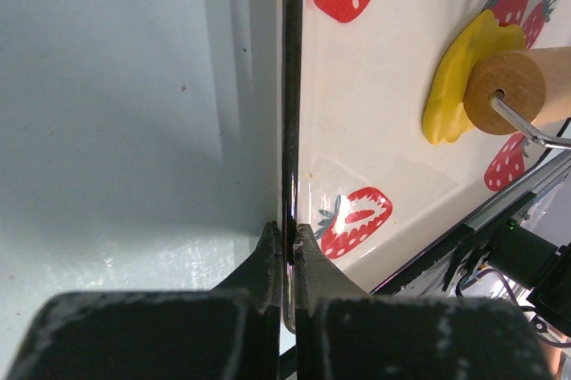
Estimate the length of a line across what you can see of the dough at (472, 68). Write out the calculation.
True size ≈ 6.8 cm
Edge pixels: (427, 140), (500, 25)
Size in the image = sqrt((500 - 427)^2 + (140 - 25)^2) = 136 px
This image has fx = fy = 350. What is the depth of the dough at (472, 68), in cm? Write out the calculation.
Distance from the camera = focal length * true size / size in the image = 350 * 6.8 / 136 = 17.5 cm
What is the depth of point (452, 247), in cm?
35.9
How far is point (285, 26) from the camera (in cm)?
10.3
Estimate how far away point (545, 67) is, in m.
0.156
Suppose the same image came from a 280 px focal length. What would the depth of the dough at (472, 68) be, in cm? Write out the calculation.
Distance from the camera = focal length * true size / size in the image = 280 * 6.8 / 136 = 14.0 cm
